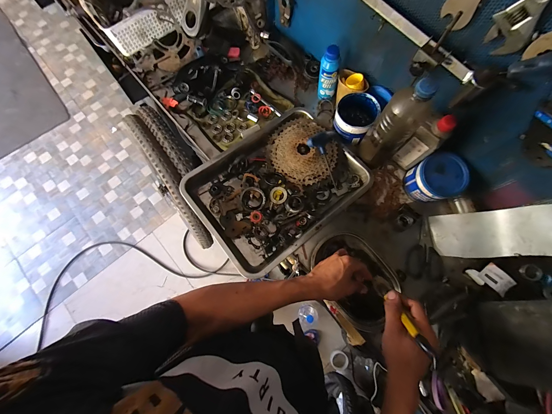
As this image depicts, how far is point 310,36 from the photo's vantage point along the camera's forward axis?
0.700 meters

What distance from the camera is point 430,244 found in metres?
0.582

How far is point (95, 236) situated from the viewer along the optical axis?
1451mm

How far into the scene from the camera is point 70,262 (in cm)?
141.0

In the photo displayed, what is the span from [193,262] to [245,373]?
3.976 ft

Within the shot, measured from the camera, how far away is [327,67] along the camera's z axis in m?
0.586

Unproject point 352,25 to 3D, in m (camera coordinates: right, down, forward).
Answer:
(0.170, -0.401, 0.534)

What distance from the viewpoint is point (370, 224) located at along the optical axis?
598 mm

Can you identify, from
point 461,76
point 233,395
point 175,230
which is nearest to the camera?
point 233,395

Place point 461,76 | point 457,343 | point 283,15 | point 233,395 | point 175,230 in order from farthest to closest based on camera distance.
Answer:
1. point 175,230
2. point 283,15
3. point 457,343
4. point 461,76
5. point 233,395

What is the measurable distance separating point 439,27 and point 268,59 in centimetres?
45.5

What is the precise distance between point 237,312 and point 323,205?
1.081ft

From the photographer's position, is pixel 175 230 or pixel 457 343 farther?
pixel 175 230

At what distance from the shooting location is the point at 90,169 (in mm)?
1559

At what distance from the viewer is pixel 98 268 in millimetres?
1419

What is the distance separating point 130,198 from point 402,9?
1620 millimetres

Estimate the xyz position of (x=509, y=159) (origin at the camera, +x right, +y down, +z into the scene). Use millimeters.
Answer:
(489, -100, 506)

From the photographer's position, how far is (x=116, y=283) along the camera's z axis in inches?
55.08

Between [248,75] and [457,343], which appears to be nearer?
[457,343]

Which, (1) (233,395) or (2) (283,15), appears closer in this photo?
(1) (233,395)

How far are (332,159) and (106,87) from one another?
1904 millimetres

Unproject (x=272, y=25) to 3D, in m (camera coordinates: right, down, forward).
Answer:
(-0.009, -0.549, 0.730)

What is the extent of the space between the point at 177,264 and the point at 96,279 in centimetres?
48.0
